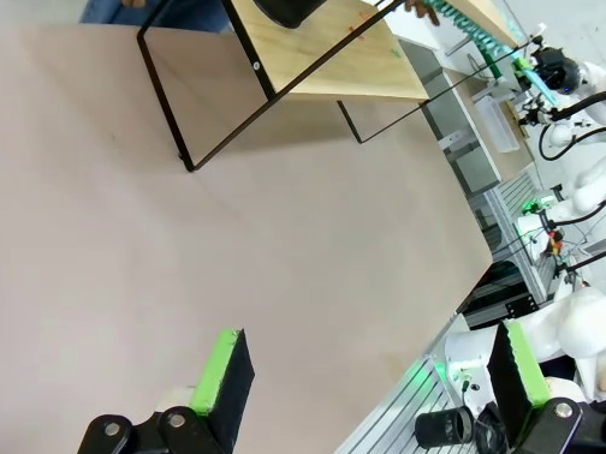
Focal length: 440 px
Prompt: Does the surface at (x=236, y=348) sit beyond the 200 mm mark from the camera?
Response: no

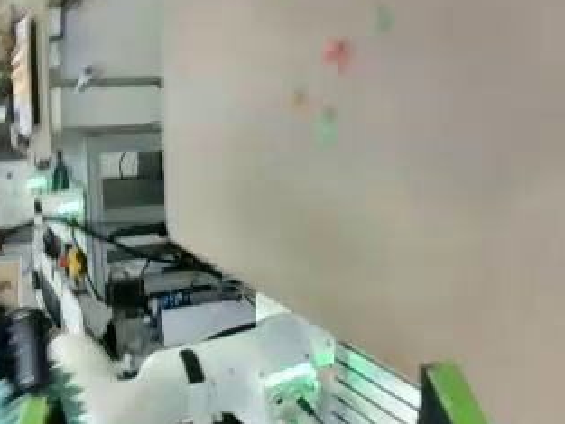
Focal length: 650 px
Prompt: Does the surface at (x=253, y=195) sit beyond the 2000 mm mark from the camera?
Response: no

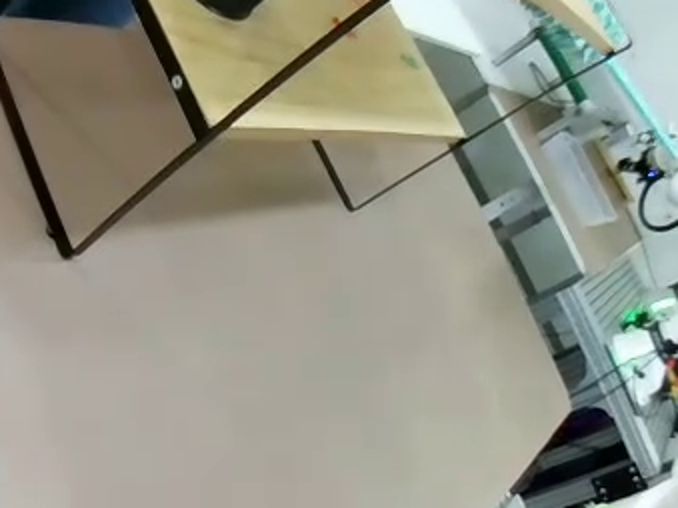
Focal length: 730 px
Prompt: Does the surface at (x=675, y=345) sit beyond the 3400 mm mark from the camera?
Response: no

